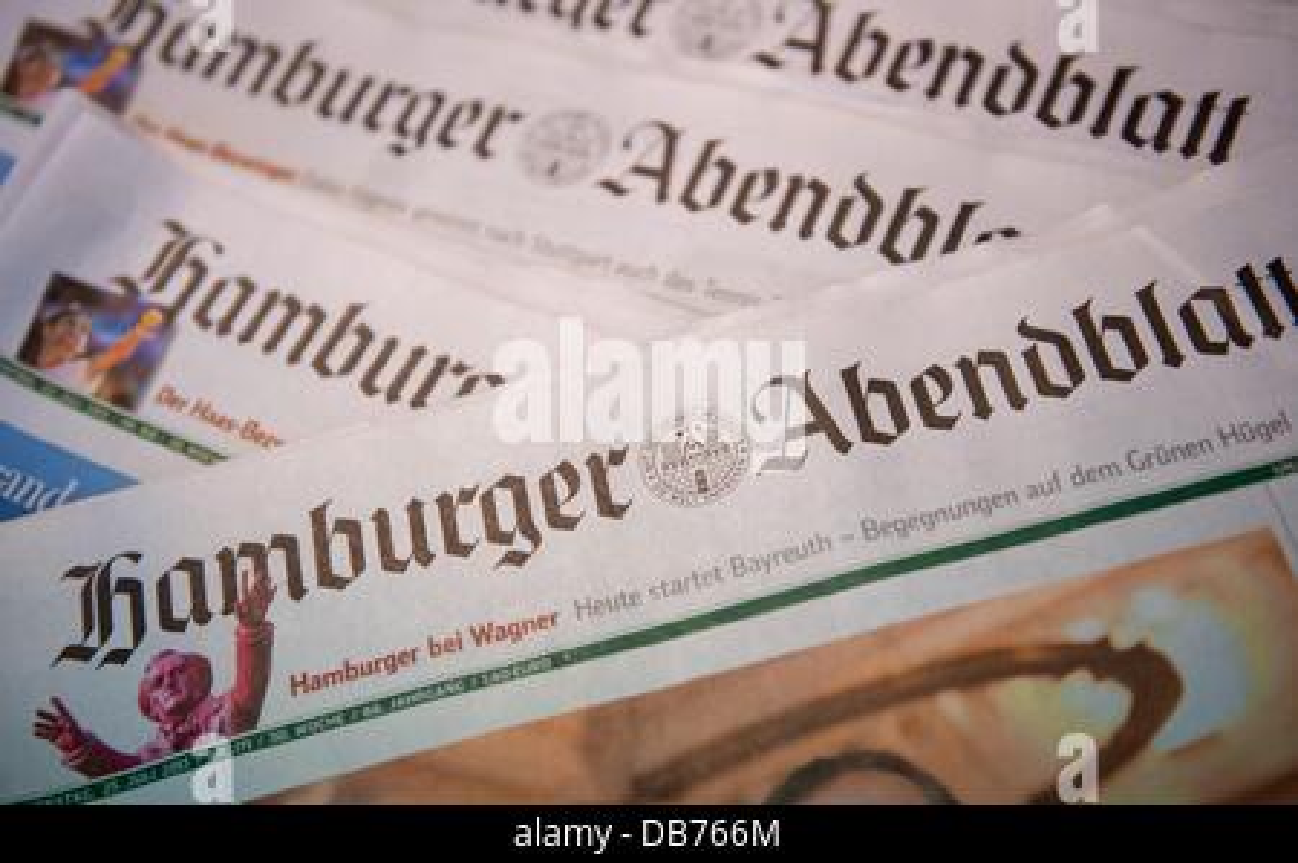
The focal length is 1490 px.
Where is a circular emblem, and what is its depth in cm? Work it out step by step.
Pixel: (696, 460)
Endpoints: (641, 474), (748, 445)
Size in the image = √((748 - 641)² + (474 - 445)²) = 111 px
Actual size ≈ 3.0 cm
Depth = focal length × actual size / size in the image = 1490 × 3.0 / 111 = 40.3 cm
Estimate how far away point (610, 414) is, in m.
0.413
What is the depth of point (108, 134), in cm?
47.1
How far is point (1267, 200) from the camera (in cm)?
40.6
